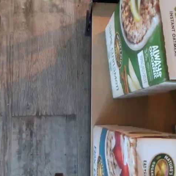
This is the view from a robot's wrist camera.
Seen from the camera, the blue box seen at (x=143, y=153) lies at a depth of 18.7 centimetres.
Of the pair the spot at pixel (x=144, y=107) and the spot at pixel (x=48, y=88), the one farther out is the spot at pixel (x=48, y=88).
The spot at pixel (x=127, y=104) has a depth from the camera of 37.3 centimetres.
The extra depth of the spot at pixel (x=30, y=38) over the spot at pixel (x=95, y=55) is 8.5 centimetres.
From the blue box seen at (x=143, y=153) to the spot at pixel (x=30, y=38) it is 37.2 centimetres.
